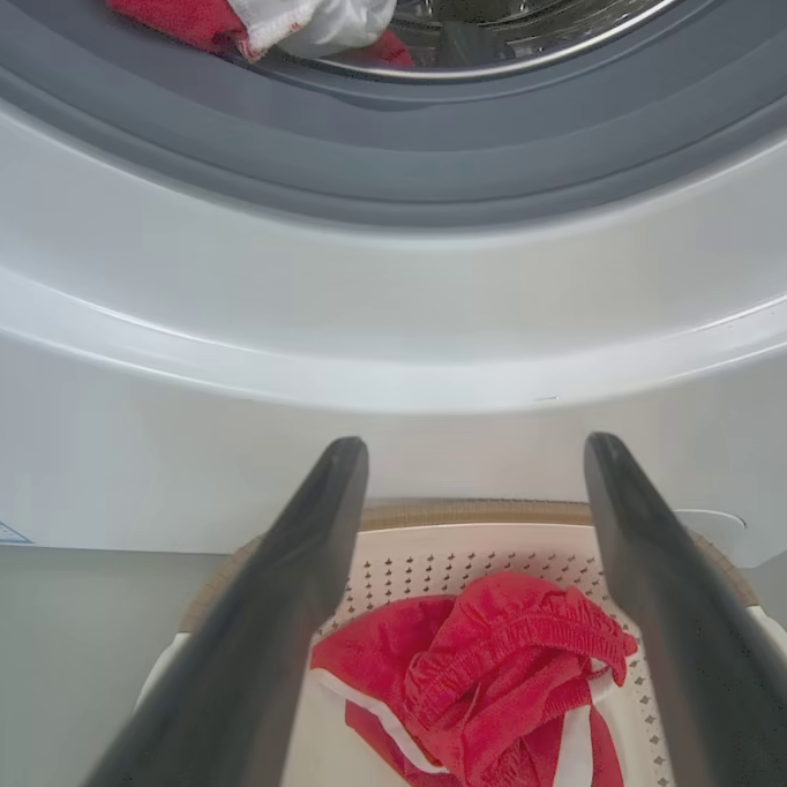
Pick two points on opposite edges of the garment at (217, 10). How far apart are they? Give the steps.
Actual size ≈ 9.3 cm
Edges: (117, 10), (392, 10)
Size in pixels = 392 − 117 = 275 px
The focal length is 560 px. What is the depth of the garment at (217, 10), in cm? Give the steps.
Distance = focal length × actual size ÷ size in pixels = 560 × 9.3 ÷ 275 = 18.9 cm
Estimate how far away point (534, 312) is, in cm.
22.5
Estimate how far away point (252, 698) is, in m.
0.062
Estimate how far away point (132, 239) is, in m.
0.190
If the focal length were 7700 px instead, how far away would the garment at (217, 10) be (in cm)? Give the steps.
Distance = focal length × actual size ÷ size in pixels = 7700 × 9.3 ÷ 275 = 260.4 cm
